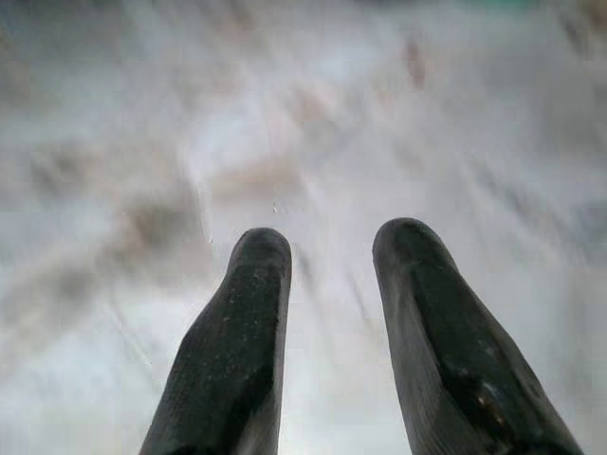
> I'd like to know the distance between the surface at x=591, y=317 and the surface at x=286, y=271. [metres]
0.985
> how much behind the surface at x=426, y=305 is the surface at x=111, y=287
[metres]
0.933
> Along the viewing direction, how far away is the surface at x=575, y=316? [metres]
0.825
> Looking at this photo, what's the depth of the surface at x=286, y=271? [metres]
0.083
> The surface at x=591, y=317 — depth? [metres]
0.821
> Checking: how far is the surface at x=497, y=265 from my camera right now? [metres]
0.857
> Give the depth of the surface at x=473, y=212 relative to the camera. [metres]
0.918
